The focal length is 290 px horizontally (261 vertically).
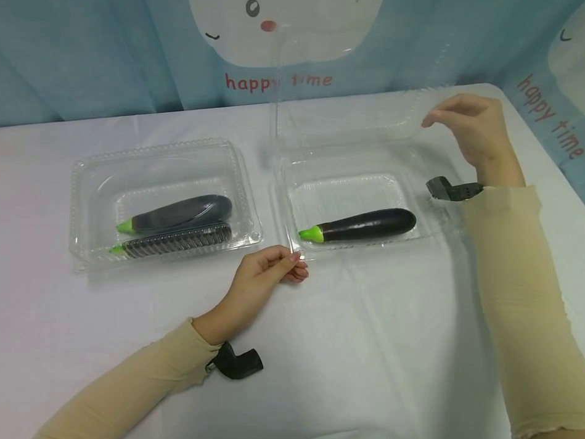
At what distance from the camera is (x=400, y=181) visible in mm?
478

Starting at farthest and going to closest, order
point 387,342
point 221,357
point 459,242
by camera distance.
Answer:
point 459,242 > point 387,342 > point 221,357

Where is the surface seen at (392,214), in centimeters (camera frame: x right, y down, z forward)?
(13.8, -0.8, 41.5)

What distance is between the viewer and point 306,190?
45.6 cm

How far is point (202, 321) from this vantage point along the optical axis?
0.297m

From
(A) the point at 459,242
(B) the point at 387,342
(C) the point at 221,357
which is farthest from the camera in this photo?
(A) the point at 459,242

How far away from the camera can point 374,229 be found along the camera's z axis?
41.7 cm

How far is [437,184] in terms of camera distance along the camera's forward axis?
41.7cm

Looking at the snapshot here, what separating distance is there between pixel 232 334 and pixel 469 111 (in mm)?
434

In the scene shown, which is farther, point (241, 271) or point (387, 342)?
point (387, 342)

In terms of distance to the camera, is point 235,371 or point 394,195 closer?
point 235,371

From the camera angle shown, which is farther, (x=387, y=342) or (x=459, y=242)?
(x=459, y=242)

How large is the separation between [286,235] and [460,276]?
25.0 cm

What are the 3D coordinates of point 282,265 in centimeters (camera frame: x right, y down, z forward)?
(-1.2, 5.8, 32.6)

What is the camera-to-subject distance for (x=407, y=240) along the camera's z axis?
0.440 m

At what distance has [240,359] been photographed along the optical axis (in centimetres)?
31.6

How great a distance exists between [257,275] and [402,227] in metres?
0.225

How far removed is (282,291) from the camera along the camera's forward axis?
1.261ft

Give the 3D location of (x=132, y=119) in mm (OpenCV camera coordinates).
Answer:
(-285, -199, 487)

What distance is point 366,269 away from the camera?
417mm

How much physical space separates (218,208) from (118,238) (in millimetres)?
148

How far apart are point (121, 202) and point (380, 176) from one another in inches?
16.05

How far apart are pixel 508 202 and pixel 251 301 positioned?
319 mm
